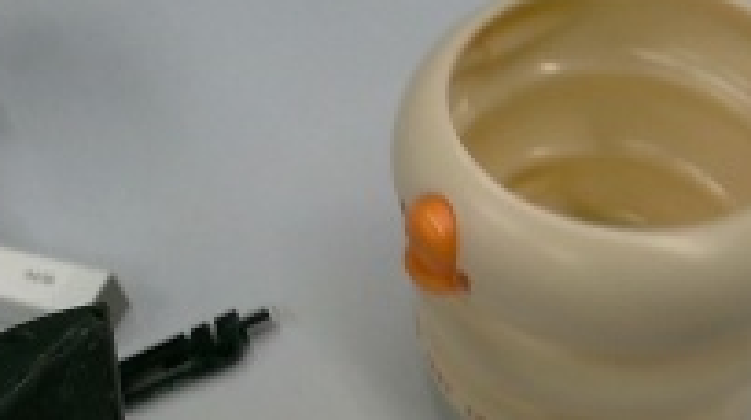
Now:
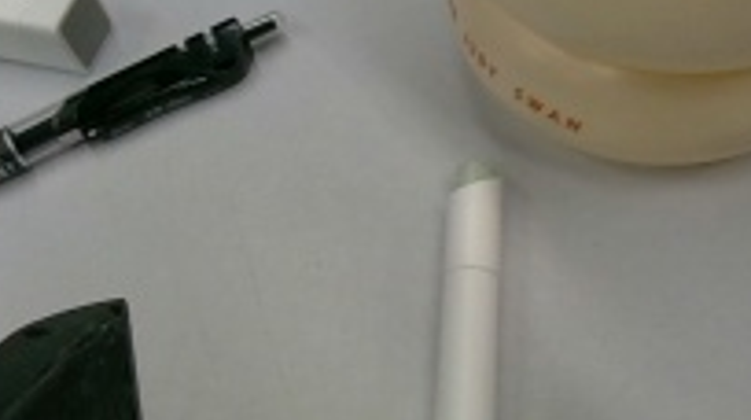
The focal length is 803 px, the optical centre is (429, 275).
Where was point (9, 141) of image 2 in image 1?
hidden
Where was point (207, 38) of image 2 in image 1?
[211, 329]
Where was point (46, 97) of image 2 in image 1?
hidden
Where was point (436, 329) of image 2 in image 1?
out of view
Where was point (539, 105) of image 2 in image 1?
out of view
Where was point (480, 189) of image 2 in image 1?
out of view
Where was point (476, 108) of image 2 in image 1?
[437, 404]
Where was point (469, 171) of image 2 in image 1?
out of view
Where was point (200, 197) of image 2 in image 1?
out of view
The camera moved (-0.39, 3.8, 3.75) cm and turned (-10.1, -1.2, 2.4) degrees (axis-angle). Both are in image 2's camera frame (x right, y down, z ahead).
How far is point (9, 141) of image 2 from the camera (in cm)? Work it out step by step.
Same point in image 1: hidden, so can't triangulate
Depth by eye ≈ 20.2 cm
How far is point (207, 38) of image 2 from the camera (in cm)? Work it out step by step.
Same point in image 1: (211, 329)
Lens distortion: small
Without the rotation = (211, 329) rotated by (10.1, 1.2, -2.4) degrees = (228, 196)
Disparity in y = 196 − 38 = 158 px
Pixels from centre = 196 − 275 = -79 px
Depth = (focal length × move down − pixels from centre × move ahead) ÷ disparity = (803 × 3.8 − (-79) × 3.75) ÷ 158 = (3051.4 − (-296.25)) ÷ 158 = 3347.65 ÷ 158 = 21.2 cm
